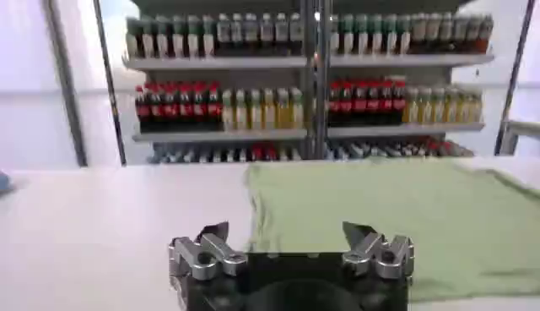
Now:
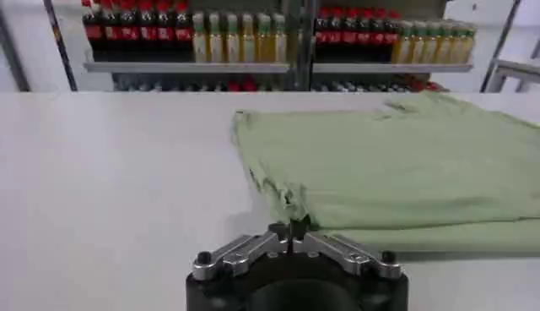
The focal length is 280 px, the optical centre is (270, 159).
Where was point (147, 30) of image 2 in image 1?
[184, 108]
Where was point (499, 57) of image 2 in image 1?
[509, 117]
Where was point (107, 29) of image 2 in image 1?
[153, 108]
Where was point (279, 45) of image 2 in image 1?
[297, 114]
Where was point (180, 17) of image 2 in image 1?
[211, 95]
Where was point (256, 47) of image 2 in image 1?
[276, 117]
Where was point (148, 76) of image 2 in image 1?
[183, 144]
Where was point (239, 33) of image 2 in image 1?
[261, 106]
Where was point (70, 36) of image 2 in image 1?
[124, 114]
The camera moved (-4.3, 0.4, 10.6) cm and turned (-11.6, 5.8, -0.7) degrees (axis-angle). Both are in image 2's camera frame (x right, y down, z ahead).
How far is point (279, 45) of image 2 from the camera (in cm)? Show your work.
Match in image 1: (297, 114)
Lens distortion: small
Without the rotation = (297, 114) rotated by (11.6, -5.8, 0.7) degrees = (270, 54)
Shift in x = 270 − 279 = -9 px, too small to triangulate
Estimated depth ≈ 127.8 cm
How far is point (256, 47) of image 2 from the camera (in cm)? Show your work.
Match in image 1: (276, 117)
Lens distortion: small
Without the rotation = (276, 117) rotated by (11.6, -5.8, 0.7) degrees = (248, 56)
Shift in y = 56 − 47 = 9 px, too small to triangulate
Estimated depth ≈ 128.3 cm
